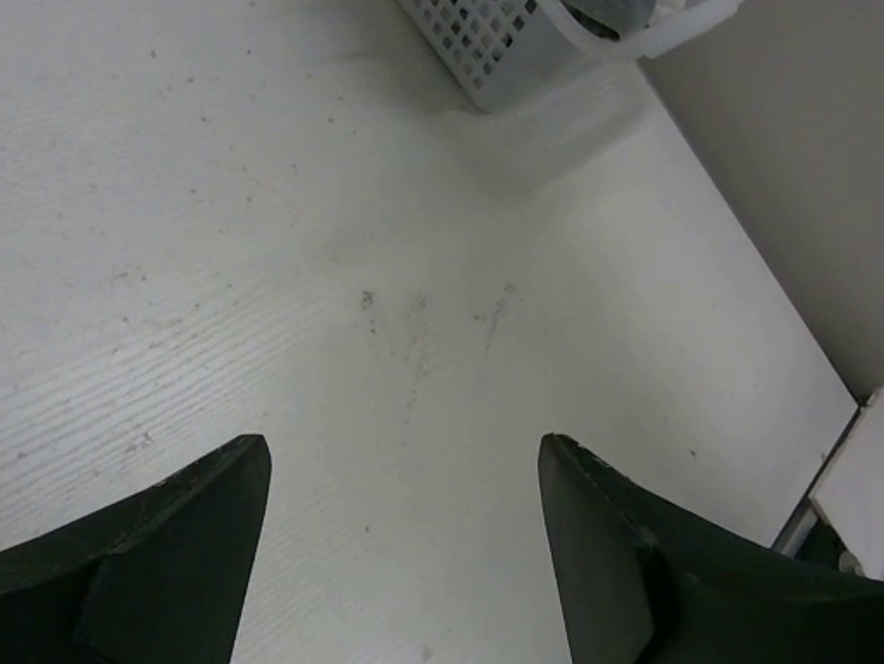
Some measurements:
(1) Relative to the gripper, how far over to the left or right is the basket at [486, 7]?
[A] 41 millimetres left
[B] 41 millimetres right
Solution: B
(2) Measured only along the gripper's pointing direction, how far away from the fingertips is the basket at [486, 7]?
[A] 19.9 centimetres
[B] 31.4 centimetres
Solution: B
